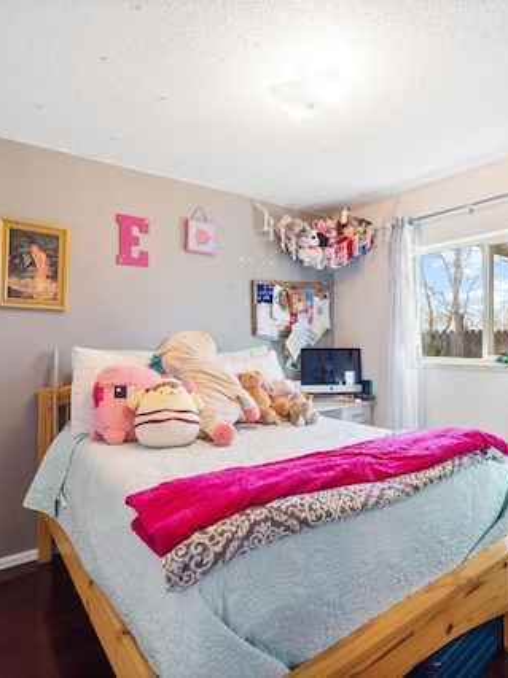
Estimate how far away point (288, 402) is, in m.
2.348
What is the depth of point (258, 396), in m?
2.363
